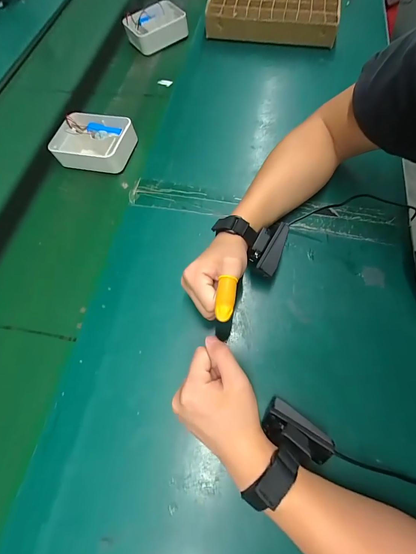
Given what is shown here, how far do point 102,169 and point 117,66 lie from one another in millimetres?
305

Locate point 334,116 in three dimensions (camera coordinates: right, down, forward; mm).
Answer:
(174, -221, 346)

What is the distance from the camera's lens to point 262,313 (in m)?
0.363

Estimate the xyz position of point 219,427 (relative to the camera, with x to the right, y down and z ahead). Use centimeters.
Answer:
(1.2, 14.2, 26.3)

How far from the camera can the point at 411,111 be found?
0.253m

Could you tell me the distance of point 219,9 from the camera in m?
0.547

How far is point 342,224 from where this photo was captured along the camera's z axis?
1.311 ft

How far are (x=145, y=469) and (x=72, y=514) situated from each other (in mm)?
81

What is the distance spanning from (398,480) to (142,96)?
72.6 centimetres

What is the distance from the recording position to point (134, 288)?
0.385 metres

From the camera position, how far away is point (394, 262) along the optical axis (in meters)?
0.373

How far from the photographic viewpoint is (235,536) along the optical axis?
283 mm

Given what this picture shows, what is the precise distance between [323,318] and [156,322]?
0.223m

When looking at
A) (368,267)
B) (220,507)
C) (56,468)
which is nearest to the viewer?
(220,507)

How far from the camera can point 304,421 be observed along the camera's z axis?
0.949 ft

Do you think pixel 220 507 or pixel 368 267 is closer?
pixel 220 507

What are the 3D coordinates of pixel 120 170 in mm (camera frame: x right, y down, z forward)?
(-153, -190, 471)

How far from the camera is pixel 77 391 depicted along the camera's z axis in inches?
13.35

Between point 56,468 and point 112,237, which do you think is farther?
point 112,237

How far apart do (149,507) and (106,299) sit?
0.240 metres

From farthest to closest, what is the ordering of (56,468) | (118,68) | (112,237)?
(118,68) > (112,237) > (56,468)

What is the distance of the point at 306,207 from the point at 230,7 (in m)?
0.511

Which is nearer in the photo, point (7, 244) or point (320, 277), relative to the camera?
point (320, 277)
